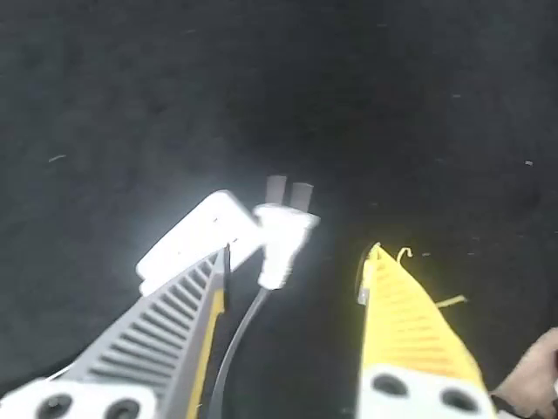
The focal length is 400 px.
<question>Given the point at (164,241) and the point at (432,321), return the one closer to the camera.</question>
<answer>The point at (432,321)</answer>
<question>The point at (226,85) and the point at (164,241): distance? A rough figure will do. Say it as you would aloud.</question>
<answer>Eighty-two millimetres</answer>
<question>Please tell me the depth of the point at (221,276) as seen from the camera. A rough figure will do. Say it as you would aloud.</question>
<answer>One hundred fourteen millimetres</answer>
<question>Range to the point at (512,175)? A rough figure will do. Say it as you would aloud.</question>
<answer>Two hundred two millimetres</answer>
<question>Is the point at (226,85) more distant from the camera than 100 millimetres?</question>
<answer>Yes</answer>
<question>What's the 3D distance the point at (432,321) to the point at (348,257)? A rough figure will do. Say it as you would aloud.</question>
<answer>One hundred four millimetres</answer>
